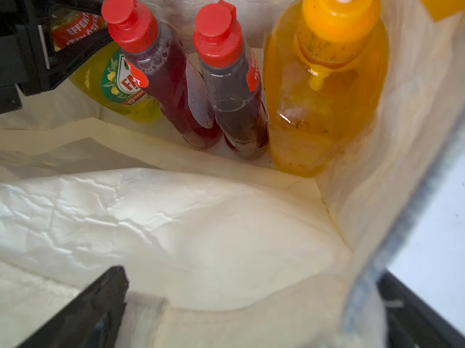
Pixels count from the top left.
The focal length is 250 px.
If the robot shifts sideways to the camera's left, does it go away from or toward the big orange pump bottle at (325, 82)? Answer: away from
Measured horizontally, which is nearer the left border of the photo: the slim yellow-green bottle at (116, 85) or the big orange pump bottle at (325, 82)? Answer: the slim yellow-green bottle
